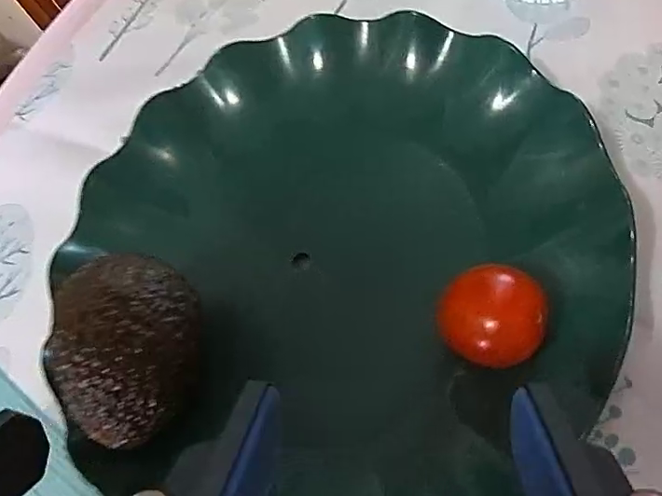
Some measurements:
Comparing the cherry tomato located at <494, 310> and the rough dark fruit located at <121, 355>, the physically smaller object is the cherry tomato.
Left/right direction to push the rough dark fruit located at <121, 355> to the cherry tomato located at <494, 310>: right.
